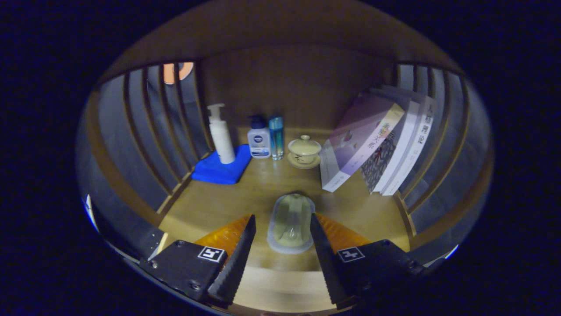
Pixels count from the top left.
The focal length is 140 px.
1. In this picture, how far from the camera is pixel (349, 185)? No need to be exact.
It's about 31 centimetres away.
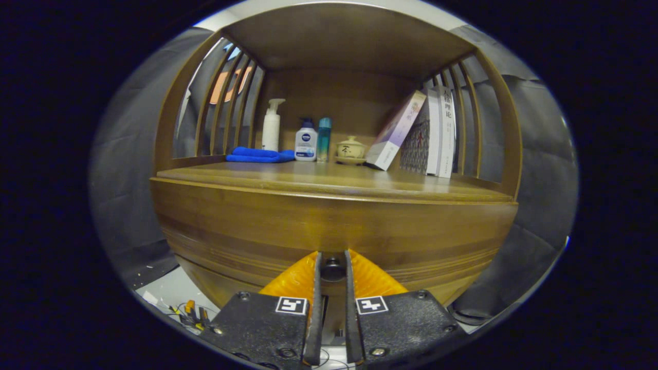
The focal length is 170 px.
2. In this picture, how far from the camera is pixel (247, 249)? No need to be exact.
It's about 14 centimetres away.
